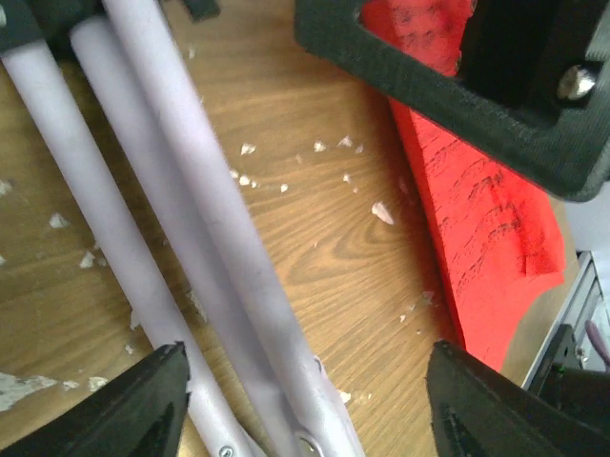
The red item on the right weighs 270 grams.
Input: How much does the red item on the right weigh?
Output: 270 grams
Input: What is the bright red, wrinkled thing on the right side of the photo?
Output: A piece of red fabric
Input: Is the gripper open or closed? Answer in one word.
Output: Open
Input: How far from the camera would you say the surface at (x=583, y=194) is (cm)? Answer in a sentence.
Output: The surface at (x=583, y=194) has a depth from the camera of 8.4 centimetres.
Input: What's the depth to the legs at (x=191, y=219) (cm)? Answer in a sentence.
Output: The camera is separated from the legs at (x=191, y=219) by 11.7 centimetres.
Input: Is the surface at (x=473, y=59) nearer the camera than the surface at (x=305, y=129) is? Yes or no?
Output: Yes.
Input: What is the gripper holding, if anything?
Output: Nothing
